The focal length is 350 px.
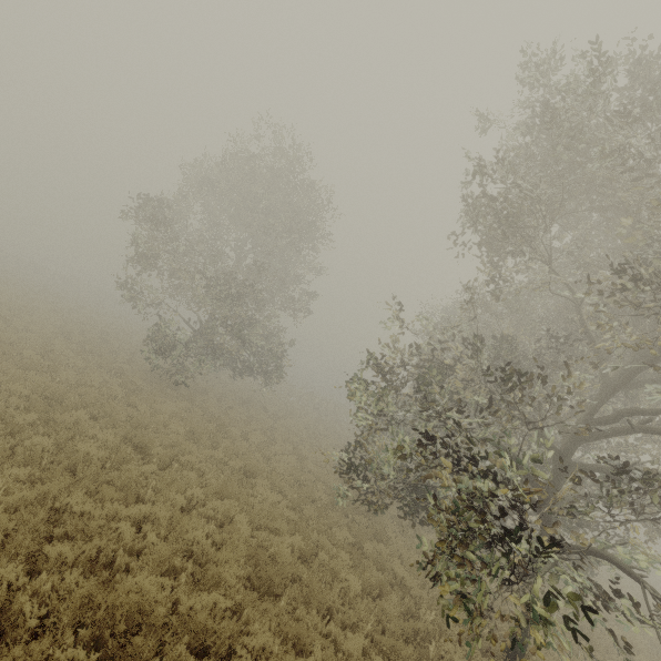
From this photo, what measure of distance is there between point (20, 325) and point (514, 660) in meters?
23.0

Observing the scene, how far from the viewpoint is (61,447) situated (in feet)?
29.7

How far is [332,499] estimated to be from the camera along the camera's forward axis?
13441mm

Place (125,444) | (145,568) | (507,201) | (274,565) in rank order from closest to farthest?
(145,568), (274,565), (507,201), (125,444)

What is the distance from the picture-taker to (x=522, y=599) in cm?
468

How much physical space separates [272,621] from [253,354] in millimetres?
17099

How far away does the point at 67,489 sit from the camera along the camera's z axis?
24.2 feet

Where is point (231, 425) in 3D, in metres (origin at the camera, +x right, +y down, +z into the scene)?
(-5.06, 4.81, 18.11)

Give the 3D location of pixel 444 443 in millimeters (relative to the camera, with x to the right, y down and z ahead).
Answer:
(2069, 2051, 6517)

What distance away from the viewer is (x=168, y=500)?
8831mm

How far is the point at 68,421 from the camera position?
10.0 m

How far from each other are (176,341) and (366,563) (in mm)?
14061

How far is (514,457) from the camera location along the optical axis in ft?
31.2

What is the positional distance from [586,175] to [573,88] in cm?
261

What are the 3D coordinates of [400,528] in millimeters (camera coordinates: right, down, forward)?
(2715, 7664, 13887)

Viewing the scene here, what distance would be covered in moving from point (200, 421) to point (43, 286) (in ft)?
102

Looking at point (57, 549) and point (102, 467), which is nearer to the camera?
point (57, 549)

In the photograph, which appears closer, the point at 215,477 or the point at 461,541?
the point at 461,541

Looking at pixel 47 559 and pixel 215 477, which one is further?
pixel 215 477

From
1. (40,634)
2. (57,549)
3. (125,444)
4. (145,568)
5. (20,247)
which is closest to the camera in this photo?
(40,634)
